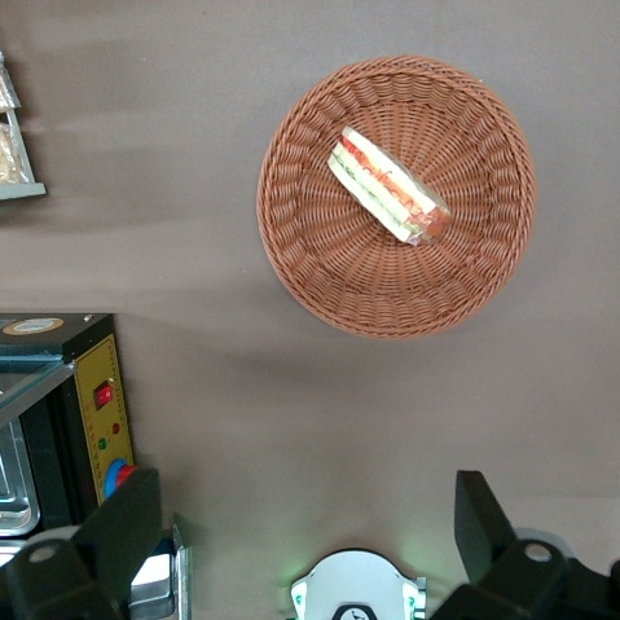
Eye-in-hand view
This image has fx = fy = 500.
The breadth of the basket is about 11.5 inches.
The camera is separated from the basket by 23.2 inches.
